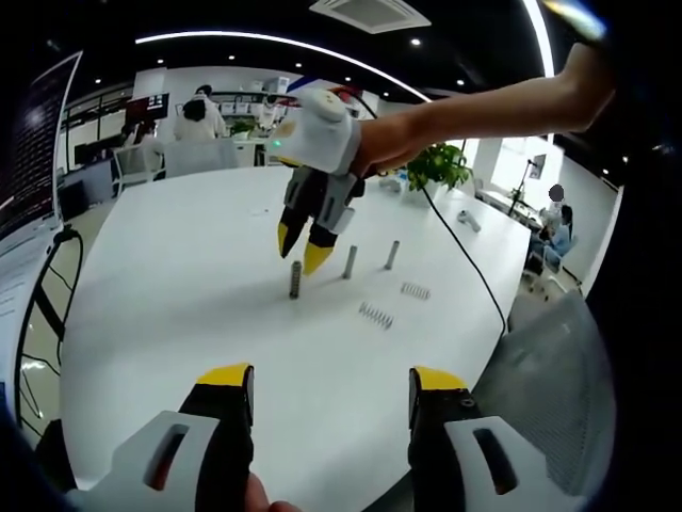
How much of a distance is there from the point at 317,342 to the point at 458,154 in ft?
2.803

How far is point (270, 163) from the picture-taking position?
2761mm

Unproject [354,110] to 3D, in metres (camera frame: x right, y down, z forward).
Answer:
(0.534, -4.363, 5.229)

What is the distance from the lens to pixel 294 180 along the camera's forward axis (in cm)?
25.8

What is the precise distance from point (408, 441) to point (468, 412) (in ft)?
0.556

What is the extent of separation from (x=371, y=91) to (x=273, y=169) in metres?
6.613

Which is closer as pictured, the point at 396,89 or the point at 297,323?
the point at 297,323

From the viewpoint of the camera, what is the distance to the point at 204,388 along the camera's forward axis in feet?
0.230

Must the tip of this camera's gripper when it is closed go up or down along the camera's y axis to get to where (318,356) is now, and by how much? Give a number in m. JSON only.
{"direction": "down", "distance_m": 0.048}

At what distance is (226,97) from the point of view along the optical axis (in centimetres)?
363.0

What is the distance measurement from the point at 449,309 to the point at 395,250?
149mm

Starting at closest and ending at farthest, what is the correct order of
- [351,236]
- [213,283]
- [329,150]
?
[329,150]
[213,283]
[351,236]

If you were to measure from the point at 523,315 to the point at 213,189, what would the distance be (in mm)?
1484

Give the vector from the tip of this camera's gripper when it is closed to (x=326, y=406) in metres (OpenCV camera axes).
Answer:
(-0.012, 0.085, 0.082)

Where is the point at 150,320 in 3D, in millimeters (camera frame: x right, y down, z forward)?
(-253, 75, 226)

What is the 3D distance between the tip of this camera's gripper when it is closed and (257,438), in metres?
0.133

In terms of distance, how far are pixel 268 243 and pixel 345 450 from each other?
38.1cm

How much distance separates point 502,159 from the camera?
3.689 meters

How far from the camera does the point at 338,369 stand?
239 millimetres

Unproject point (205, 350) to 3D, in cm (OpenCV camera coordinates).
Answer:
(-15.3, 10.0, 22.0)

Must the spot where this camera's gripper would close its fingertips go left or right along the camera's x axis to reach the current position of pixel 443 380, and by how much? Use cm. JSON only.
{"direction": "right", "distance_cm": 4.7}

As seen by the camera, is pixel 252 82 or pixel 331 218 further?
pixel 252 82

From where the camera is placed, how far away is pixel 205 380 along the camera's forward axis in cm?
7.6

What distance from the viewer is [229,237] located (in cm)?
43.4

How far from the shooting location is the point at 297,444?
15.9cm

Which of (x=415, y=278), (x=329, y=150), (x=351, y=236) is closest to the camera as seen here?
(x=329, y=150)
